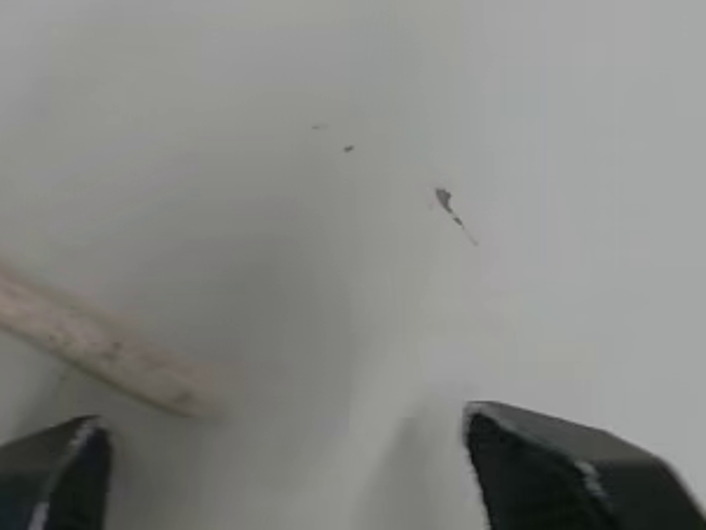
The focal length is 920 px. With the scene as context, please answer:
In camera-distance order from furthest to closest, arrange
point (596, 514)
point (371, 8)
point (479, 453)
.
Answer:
point (371, 8), point (479, 453), point (596, 514)

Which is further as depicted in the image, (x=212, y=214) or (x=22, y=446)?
(x=212, y=214)

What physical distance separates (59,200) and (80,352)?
18mm

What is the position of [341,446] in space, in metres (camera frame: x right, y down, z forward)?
(-0.001, 0.022, 0.111)

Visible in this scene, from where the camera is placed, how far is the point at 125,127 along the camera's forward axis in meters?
0.111

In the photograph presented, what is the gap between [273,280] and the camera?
0.374 feet

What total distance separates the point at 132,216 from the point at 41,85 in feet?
0.062

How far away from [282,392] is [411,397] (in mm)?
17

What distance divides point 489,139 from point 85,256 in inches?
2.38

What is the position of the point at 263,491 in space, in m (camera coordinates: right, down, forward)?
(-0.010, 0.026, 0.105)

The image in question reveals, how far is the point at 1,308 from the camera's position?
97 millimetres

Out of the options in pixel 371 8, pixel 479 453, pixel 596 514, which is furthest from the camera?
pixel 371 8

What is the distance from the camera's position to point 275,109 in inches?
4.79

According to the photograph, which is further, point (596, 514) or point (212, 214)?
point (212, 214)

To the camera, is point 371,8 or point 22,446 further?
point 371,8

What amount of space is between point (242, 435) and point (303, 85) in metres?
0.047

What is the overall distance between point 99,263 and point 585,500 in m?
0.059

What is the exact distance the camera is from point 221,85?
119mm

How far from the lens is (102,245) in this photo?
10.6 centimetres

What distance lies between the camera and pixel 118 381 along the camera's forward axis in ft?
0.333

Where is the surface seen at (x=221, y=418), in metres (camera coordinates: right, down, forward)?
(-0.015, 0.018, 0.106)

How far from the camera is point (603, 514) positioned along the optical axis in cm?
7.3

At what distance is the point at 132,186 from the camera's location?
0.359ft
